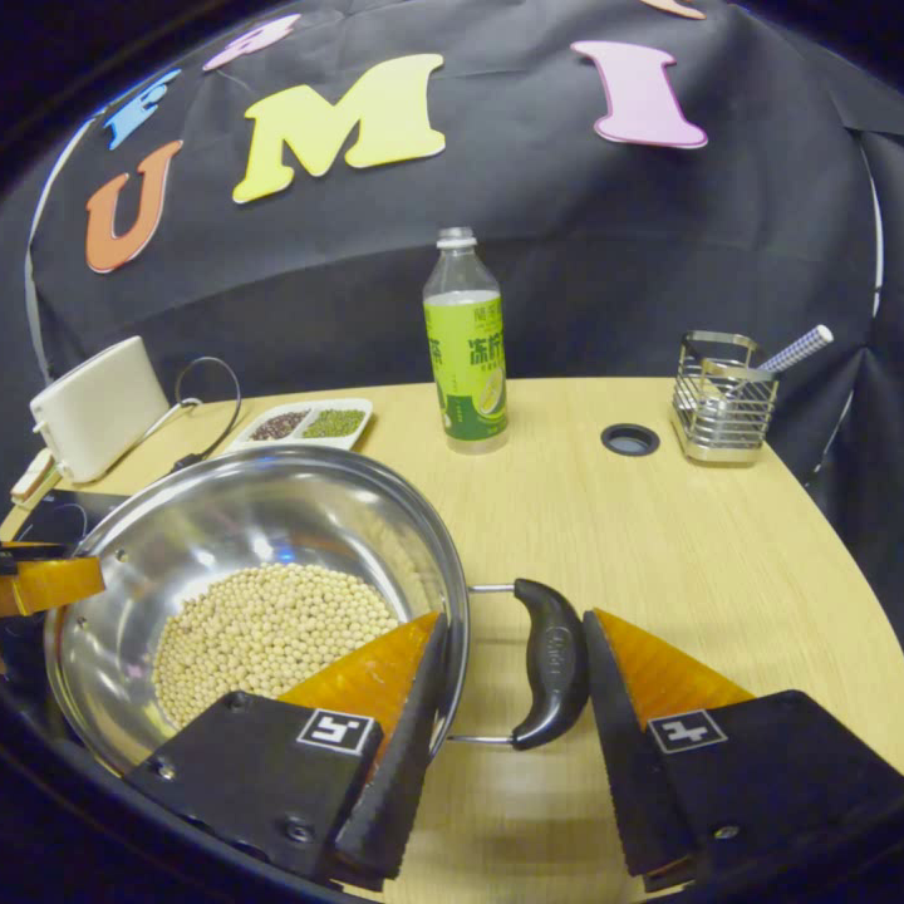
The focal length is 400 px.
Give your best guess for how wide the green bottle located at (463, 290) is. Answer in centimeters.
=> ~5.9 centimeters.
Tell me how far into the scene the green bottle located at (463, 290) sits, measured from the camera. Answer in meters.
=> ~0.279 meters.
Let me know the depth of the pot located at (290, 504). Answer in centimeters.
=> ~23.2 centimeters.
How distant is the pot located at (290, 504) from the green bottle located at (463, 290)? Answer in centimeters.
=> ~21.3 centimeters.
